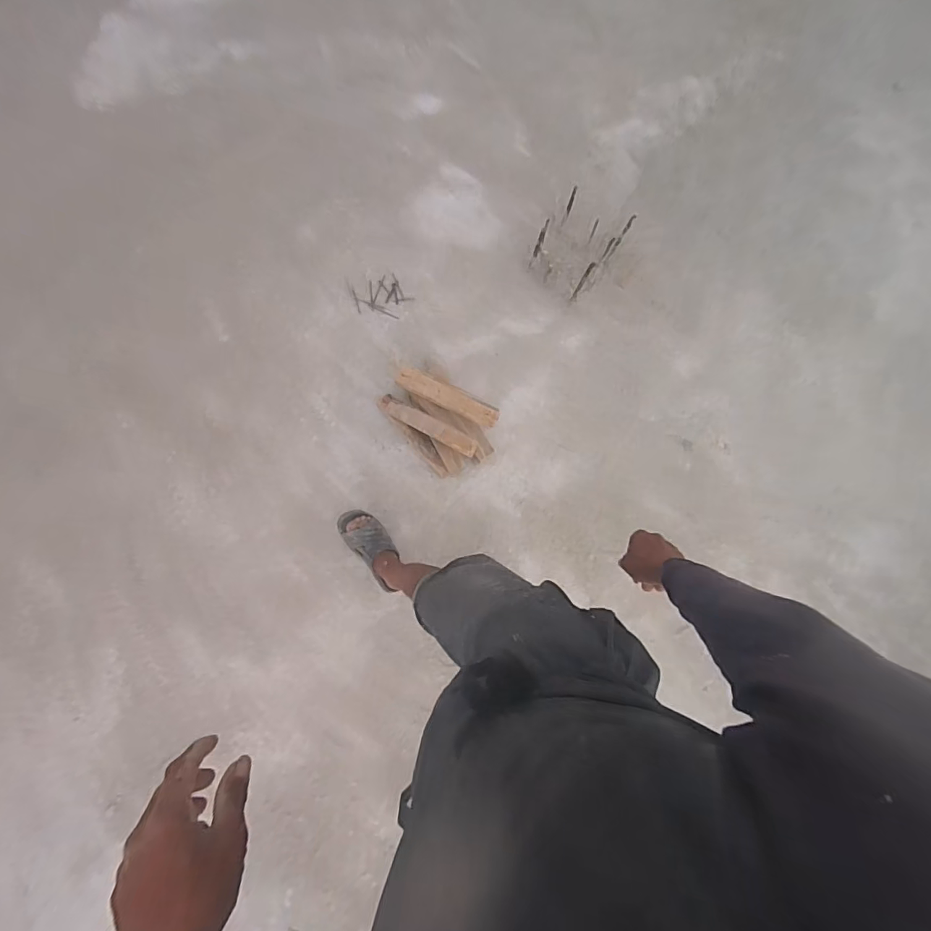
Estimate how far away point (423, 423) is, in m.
1.431
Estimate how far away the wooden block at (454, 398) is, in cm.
140.4
